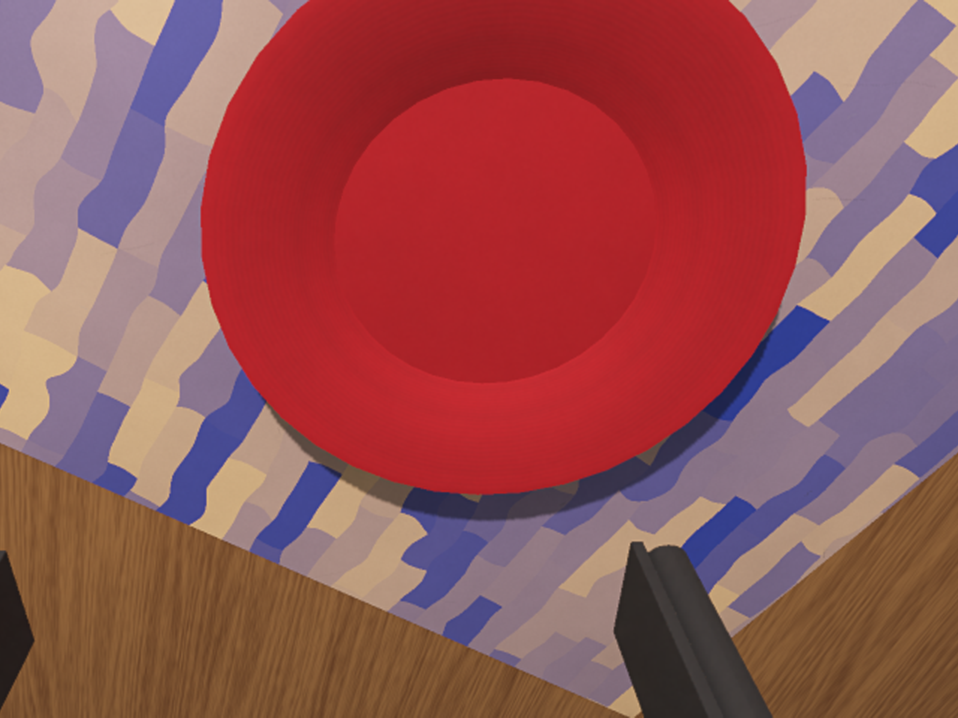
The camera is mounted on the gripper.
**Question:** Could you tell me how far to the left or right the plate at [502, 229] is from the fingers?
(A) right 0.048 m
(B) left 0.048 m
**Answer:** (A) right 0.048 m

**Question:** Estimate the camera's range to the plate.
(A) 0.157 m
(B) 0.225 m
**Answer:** (B) 0.225 m

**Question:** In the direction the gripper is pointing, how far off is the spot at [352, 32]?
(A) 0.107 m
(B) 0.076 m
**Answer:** (A) 0.107 m

